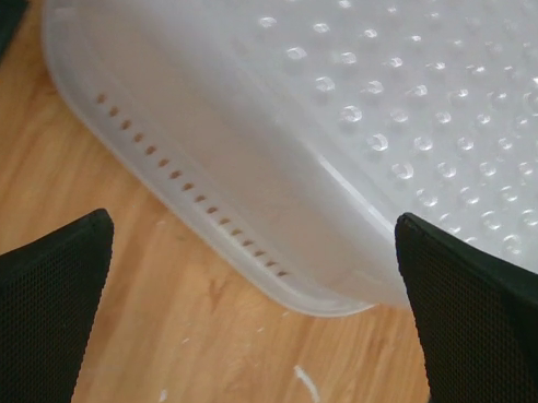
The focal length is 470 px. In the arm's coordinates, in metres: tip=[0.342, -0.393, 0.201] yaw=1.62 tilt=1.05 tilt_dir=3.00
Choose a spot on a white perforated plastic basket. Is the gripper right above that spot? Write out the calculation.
White perforated plastic basket: at (340, 59)
Going straight down, the gripper lands at: (168, 221)
Gap right in the image: about 0.052 m
Gap up in the image: about 0.072 m
Image right, in the arm's axes = (cos(yaw), sin(yaw)) = (cos(1.62), sin(1.62)) = (-0.049, 0.999)
Image up, in the arm's axes = (-sin(yaw), cos(yaw)) = (-0.999, -0.049)
Move = gap right * image right + gap up * image up = 0.052 * (-0.049, 0.999) + 0.072 * (-0.999, -0.049) = (-0.074, 0.048) m
Target = tip + move = (0.342, -0.393) + (-0.074, 0.048) = (0.268, -0.345) m
Distance to move = sqrt((-0.074)^2 + 0.048^2) = 0.088 m
Lined up (within 0.02 m)? 0.088 >= 0.02, so no
